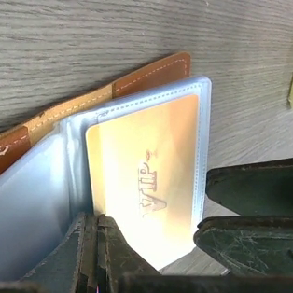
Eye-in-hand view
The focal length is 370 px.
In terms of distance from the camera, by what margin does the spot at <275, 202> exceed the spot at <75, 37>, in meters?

0.059

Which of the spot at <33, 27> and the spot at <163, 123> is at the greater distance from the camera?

spot at <163, 123>

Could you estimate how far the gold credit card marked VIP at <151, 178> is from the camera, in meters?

0.155

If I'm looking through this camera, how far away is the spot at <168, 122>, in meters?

0.151

